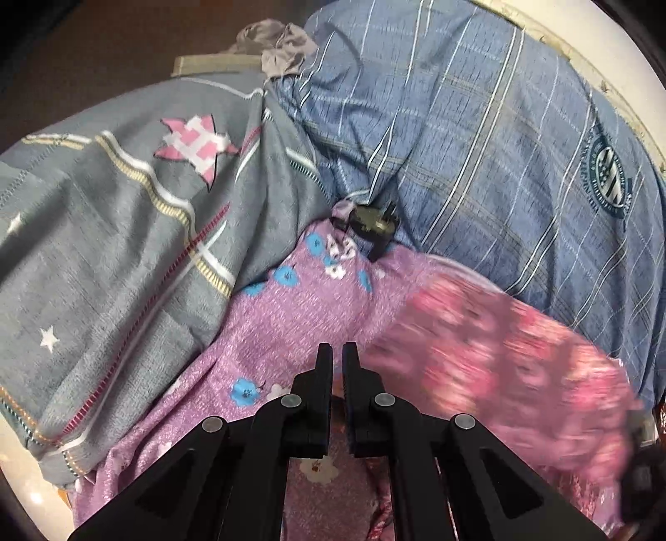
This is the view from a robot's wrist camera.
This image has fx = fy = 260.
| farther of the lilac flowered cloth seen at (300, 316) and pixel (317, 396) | the lilac flowered cloth seen at (300, 316) |
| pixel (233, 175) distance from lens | 20.6 centimeters |
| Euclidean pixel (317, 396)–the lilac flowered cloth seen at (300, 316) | 12.6 centimeters |
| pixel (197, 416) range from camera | 13.2 centimeters |
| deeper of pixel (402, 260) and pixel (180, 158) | pixel (402, 260) |
